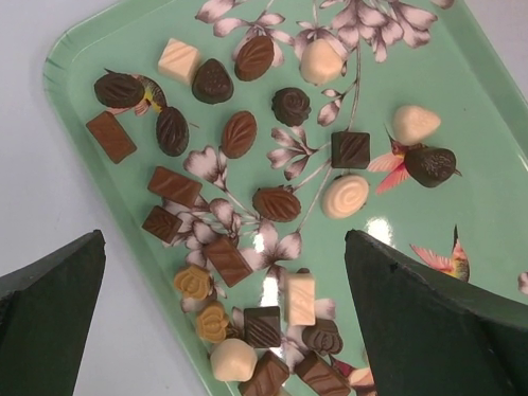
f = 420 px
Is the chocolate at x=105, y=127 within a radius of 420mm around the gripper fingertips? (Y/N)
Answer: Y
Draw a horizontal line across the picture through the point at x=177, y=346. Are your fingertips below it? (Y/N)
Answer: N.
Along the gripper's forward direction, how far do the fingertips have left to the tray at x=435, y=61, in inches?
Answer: 7.8in ahead.
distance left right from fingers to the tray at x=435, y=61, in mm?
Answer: Just about 163mm to the right.
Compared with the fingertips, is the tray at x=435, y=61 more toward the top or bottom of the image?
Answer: The tray at x=435, y=61 is nearer the top of the image than the fingertips.
